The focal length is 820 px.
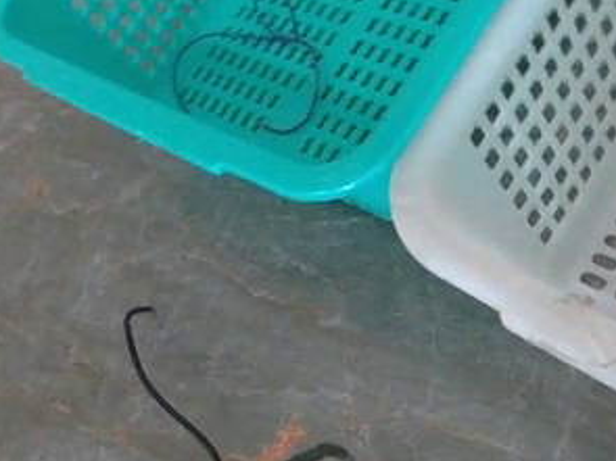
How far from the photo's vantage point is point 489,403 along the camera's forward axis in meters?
0.342

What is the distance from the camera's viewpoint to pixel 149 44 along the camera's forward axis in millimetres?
479

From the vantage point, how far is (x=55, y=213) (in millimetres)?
488

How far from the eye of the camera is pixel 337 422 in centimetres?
36.3

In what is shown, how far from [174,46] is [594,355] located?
0.338m

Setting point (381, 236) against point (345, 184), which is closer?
point (345, 184)

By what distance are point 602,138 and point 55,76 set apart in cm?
24.2

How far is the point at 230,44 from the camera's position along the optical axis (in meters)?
0.484

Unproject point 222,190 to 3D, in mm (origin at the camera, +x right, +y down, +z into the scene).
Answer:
(-47, -21, 445)

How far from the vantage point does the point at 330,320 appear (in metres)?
0.387

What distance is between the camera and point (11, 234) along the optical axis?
49.5 centimetres

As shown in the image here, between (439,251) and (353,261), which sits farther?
(353,261)

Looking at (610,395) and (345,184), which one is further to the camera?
(610,395)

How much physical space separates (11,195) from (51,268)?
0.071 metres

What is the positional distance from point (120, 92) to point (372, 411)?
0.580ft

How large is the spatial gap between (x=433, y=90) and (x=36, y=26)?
24.1 centimetres

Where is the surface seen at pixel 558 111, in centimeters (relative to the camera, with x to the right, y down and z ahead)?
(9.6, -4.5, 32.0)

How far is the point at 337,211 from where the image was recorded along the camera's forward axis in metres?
0.411

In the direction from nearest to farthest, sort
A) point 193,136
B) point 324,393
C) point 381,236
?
point 193,136
point 324,393
point 381,236

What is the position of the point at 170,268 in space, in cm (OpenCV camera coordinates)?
(-7.4, 2.0, 43.6)

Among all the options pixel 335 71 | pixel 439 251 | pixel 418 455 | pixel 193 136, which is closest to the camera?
pixel 439 251

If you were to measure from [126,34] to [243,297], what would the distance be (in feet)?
0.563

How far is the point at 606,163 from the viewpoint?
351 millimetres
